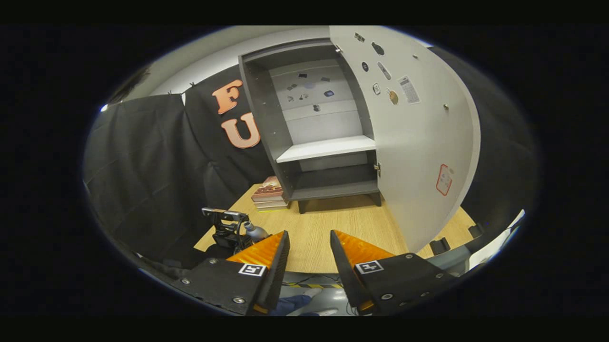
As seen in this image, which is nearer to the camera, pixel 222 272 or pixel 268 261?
pixel 222 272

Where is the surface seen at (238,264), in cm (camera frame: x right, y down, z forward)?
(-4.0, 6.1, 6.9)

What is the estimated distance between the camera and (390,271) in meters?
0.06

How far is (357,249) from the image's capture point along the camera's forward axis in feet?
0.32

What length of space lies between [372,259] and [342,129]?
91.1 cm

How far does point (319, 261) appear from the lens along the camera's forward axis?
0.44 metres

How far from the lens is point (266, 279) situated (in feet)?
0.21

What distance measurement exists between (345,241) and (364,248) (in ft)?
0.06

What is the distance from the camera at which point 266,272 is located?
2.71 inches

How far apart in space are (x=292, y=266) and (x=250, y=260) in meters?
0.47

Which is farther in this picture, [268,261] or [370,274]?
[268,261]

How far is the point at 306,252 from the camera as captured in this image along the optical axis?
0.50 m

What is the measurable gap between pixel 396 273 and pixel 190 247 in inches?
53.92

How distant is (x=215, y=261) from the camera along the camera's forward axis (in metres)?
0.07

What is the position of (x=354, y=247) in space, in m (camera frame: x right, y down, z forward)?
(0.038, 0.064, 0.100)

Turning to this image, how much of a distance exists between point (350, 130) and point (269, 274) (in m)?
0.95

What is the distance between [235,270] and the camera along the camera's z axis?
0.06 metres

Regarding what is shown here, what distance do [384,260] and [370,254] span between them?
2.0cm

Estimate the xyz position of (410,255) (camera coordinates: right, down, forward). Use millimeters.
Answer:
(66, 58, 66)

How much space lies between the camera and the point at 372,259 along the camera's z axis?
81mm
